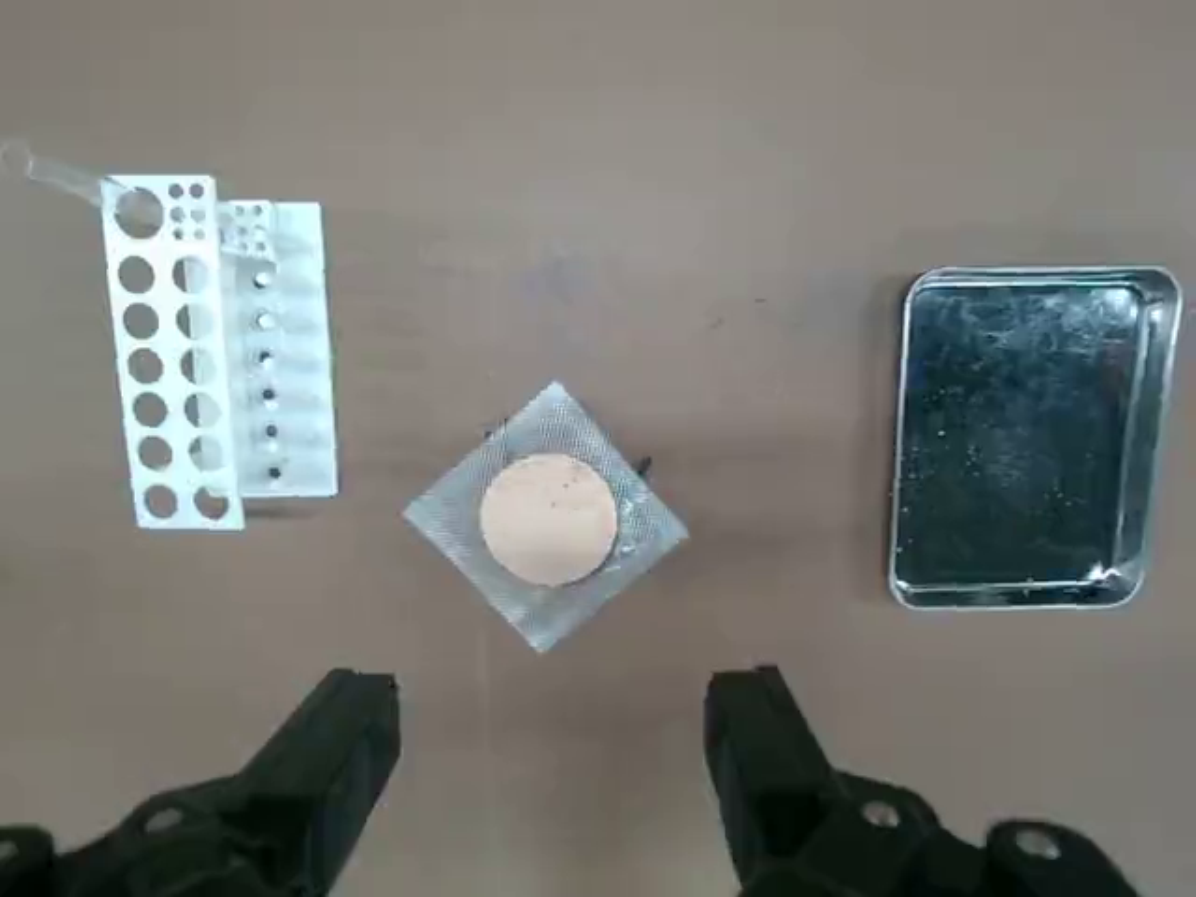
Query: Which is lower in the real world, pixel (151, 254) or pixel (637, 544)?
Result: Pixel (151, 254) is lower.
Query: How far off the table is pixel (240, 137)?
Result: Its height is 0 millimetres.
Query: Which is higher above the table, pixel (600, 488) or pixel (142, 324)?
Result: It's pixel (600, 488).
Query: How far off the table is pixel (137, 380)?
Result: Its height is 96 millimetres.
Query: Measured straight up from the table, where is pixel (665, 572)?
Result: Its height is 0 millimetres.
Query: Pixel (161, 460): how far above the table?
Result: It's 95 millimetres up.
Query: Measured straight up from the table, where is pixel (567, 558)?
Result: Its height is 128 millimetres.
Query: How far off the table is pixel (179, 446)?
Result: Its height is 96 millimetres.
